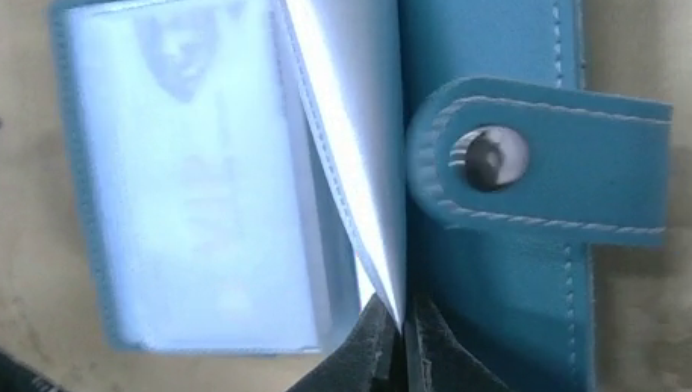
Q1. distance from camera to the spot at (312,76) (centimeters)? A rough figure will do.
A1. 13

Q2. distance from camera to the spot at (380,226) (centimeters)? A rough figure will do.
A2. 12

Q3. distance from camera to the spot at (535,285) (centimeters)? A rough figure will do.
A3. 12

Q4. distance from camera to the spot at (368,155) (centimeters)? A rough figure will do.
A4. 12

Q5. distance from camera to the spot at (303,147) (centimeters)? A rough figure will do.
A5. 16

